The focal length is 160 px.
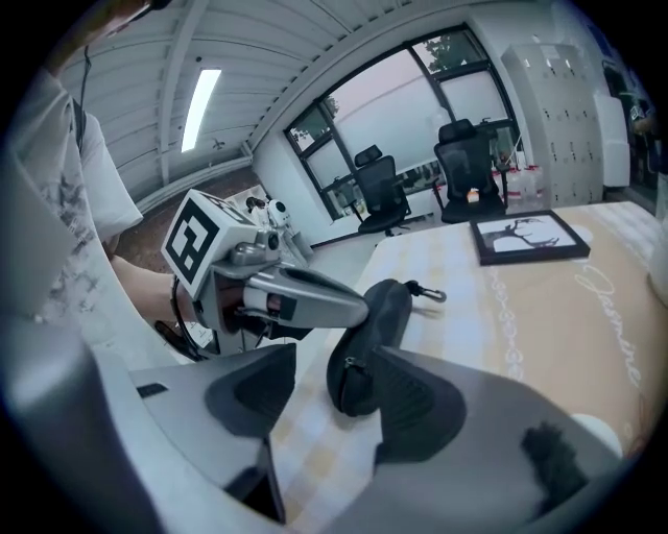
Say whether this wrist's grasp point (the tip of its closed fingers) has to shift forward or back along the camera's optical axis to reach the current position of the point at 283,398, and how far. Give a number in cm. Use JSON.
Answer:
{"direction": "back", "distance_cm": 3.5}

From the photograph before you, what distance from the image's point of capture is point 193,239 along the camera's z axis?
0.093 m

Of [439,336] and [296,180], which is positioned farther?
[296,180]

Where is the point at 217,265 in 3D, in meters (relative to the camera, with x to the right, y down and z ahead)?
(-0.085, -0.002, 0.096)

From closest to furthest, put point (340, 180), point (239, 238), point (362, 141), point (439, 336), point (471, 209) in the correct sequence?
point (239, 238), point (439, 336), point (471, 209), point (362, 141), point (340, 180)

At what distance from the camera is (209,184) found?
2.353 meters

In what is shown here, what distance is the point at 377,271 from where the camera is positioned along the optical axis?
13.05 inches

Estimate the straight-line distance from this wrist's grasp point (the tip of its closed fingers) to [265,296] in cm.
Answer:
5.8

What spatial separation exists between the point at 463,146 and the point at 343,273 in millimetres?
1931

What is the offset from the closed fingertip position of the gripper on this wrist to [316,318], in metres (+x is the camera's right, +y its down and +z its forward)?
(-0.009, -0.013, 0.013)

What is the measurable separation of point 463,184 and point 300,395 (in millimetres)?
1813

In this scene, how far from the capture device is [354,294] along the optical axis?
0.145 m

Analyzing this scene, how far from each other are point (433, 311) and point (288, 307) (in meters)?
0.186

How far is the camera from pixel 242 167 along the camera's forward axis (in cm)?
280.7

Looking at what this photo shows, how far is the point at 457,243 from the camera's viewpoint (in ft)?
0.880

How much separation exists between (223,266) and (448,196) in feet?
5.961

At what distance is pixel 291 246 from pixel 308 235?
686 mm

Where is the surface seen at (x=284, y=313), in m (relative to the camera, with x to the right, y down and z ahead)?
(-0.040, 0.035, 0.115)

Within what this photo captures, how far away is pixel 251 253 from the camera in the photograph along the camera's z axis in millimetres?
125

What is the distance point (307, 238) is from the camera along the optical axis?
11.955 feet

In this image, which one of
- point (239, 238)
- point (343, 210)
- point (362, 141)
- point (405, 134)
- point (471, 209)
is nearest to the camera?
point (239, 238)

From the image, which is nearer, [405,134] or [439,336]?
[439,336]

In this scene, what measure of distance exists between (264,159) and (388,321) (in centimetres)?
385.7

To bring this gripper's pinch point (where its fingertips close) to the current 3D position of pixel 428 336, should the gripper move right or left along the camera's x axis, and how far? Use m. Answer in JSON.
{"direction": "right", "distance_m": 0.118}

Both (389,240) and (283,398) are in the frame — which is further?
(389,240)

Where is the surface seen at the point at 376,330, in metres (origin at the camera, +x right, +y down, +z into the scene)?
(0.036, 0.056, 0.135)

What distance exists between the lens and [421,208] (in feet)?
6.923
